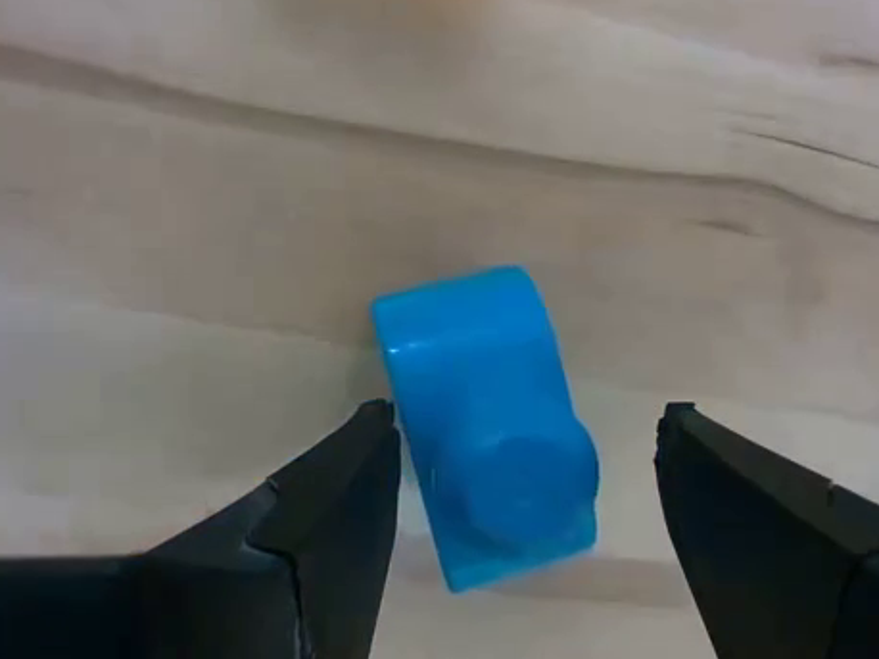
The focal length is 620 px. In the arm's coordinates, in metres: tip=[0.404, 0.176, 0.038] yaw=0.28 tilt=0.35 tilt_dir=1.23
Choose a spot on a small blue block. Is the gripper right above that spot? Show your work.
Small blue block: pixel (488, 431)
Spot straight below the gripper: (531, 429)
Error right in the image ≈ -0.007 m
Error up in the image ≈ 0.000 m
Image right, in the arm's axes = (cos(yaw), sin(yaw)) = (cos(0.28), sin(0.28)) = (0.961, 0.276)
Image up, in the arm's axes = (-sin(yaw), cos(yaw)) = (-0.276, 0.961)
Move = error right · image right + error up · image up = -0.007 · (0.961, 0.276) + 0.000 · (-0.276, 0.961) = (-0.007, -0.002) m
Goal = tip + move = (0.404, 0.176) + (-0.007, -0.002) = (0.397, 0.174) m
Length of the move = √((-0.007)² + (-0.002)²) = 0.007 m
Lined up (within 0.02 m)? 0.007 < 0.02, so yes
